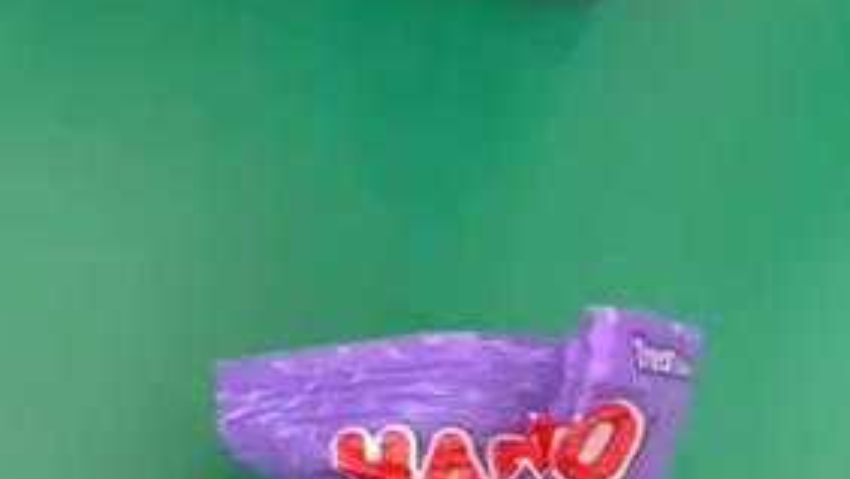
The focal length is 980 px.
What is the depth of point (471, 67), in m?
0.175
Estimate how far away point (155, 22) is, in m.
0.163
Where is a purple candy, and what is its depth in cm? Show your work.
Location: (429, 420)
Edge pixels: (230, 451), (670, 446)
Span in pixels = √((670 - 230)² + (451 - 446)²) = 440 px
Real span ≈ 5.1 cm
Depth = focal length × real span / span in pixels = 980 × 5.1 / 440 = 11.4 cm
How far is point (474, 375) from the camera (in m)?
0.113
